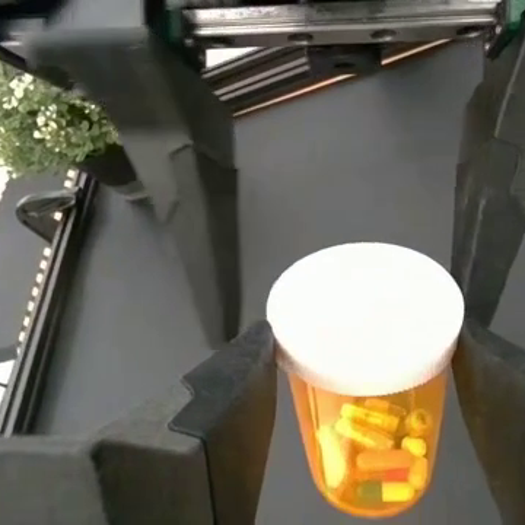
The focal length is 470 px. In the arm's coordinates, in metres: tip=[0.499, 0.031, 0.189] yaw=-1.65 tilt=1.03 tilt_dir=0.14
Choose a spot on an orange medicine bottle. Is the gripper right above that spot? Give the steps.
Orange medicine bottle: at (366, 308)
Where the gripper would land: (364, 349)
Offset right in the picture ≈ 0.004 m
Offset up in the picture ≈ 0.003 m
Picture right, in the arm's axes = (cos(yaw), sin(yaw)) = (cos(-1.65), sin(-1.65)) = (-0.079, -0.997)
Picture up, in the arm's axes = (-sin(yaw), cos(yaw)) = (0.997, -0.079)
Move = offset right × picture right + offset up × picture up = 0.004 × (-0.079, -0.997) + 0.003 × (0.997, -0.079) = (0.003, -0.004) m
Target = tip + move = (0.499, 0.031) + (0.003, -0.004) = (0.502, 0.027) m
Distance to move = √(0.003² + (-0.004)²) = 0.005 m
Lined up (within 0.02 m)? 0.005 < 0.02, so yes
